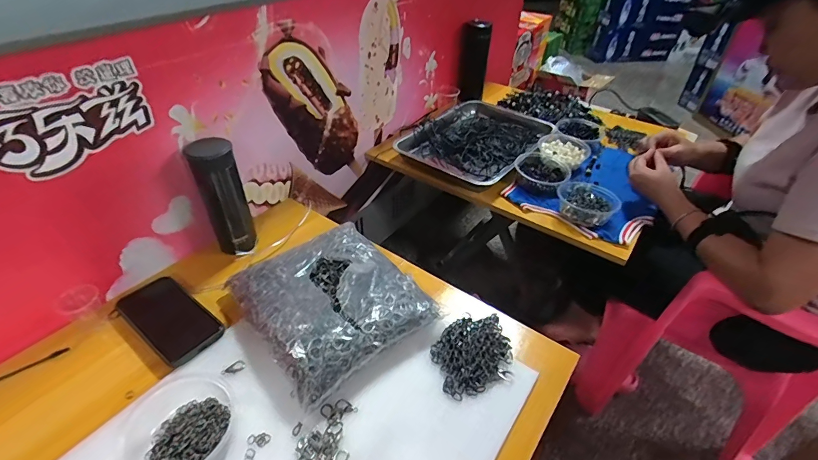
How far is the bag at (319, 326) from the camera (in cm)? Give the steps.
Edge pixels: (280, 364), (412, 277)
Physical size ~ 23.0 cm
Apparent size = sqrt((412 - 280)**2 + (364 - 277)**2) = 158 px
Focal length ~ 400 px
Distance = focal length * physical size / apparent size = 400 * 23.0 / 158 = 58.2 cm
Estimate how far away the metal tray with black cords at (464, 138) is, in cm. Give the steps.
Edge pixels: (393, 147), (554, 126)
Physical size ~ 39.5 cm
Apparent size = sqrt((554 - 393)**2 + (147 - 126)**2) = 162 px
Distance = focal length * physical size / apparent size = 400 * 39.5 / 162 = 97.5 cm
